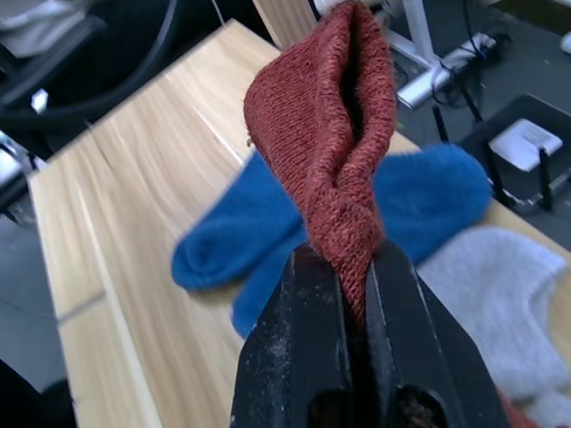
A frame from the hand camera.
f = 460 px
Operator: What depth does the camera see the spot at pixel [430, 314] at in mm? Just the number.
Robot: 68
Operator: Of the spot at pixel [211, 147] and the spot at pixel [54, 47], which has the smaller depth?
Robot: spot at pixel [211, 147]
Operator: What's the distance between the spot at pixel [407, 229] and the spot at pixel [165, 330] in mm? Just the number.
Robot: 176
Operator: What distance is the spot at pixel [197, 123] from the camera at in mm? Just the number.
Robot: 440
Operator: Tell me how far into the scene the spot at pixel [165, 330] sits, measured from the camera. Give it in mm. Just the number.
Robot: 317
